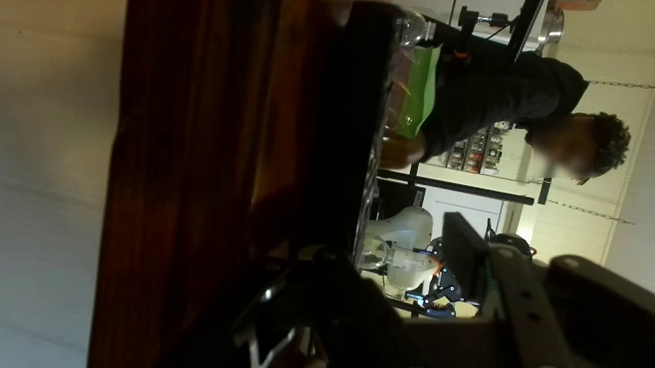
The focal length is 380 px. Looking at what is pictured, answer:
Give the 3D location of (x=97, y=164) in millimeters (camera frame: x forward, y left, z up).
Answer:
(195, 120, 11)

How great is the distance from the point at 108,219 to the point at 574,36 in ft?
9.611

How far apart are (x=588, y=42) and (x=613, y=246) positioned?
52.54 inches

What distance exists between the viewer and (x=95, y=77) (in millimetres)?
189

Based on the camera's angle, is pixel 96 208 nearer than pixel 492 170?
Yes

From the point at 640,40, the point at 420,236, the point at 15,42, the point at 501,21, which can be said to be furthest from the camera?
the point at 640,40

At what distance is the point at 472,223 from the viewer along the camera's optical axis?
2725 mm

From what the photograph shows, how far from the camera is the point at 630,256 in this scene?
7.786 feet

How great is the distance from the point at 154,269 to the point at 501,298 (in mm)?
96

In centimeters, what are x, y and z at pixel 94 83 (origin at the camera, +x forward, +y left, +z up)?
(19.0, 11.9, 5.2)

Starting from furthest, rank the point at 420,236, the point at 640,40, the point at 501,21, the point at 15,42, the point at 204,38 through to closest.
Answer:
the point at 640,40 > the point at 420,236 > the point at 501,21 > the point at 15,42 > the point at 204,38

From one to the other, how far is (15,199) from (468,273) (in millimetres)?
235

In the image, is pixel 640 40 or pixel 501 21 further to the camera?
pixel 640 40

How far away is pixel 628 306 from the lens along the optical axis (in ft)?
0.322

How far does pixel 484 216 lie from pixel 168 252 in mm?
2840

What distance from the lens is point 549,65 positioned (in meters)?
0.841

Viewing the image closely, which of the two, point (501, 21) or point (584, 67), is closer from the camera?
point (501, 21)

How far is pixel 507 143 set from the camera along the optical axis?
255.6 cm

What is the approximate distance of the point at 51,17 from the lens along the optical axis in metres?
0.189

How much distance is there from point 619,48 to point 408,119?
8.606 ft

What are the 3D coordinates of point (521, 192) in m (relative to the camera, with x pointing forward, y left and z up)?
(2.565, -1.306, -0.046)

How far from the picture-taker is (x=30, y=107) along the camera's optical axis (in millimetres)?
198

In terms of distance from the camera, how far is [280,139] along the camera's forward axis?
0.395ft
